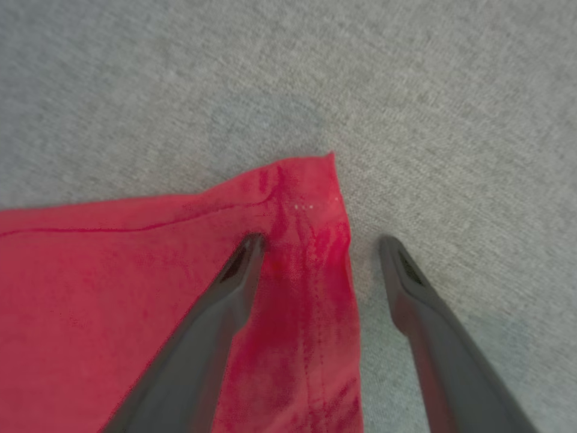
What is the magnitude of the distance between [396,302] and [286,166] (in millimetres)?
52

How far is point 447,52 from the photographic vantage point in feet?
0.291

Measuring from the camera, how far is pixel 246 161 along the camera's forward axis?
0.094 metres

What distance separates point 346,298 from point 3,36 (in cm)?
13.7

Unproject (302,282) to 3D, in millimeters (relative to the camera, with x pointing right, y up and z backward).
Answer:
(5, -22, -98)

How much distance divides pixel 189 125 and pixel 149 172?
2.0 cm

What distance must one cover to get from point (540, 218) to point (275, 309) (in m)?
0.096

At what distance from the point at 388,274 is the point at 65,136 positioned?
10.9 cm

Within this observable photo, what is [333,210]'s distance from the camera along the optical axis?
0.308 ft

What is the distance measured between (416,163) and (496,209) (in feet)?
0.107

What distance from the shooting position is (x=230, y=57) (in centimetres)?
9.0

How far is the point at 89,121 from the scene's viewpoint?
94mm

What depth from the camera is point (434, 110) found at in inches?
3.58

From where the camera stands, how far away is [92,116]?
94 millimetres

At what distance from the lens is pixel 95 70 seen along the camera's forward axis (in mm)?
91

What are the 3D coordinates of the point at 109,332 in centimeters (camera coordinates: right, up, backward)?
(-6.1, -3.9, -10.3)

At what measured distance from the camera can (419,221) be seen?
3.75 inches

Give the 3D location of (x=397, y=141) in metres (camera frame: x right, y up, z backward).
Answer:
(0.035, 0.024, -0.092)
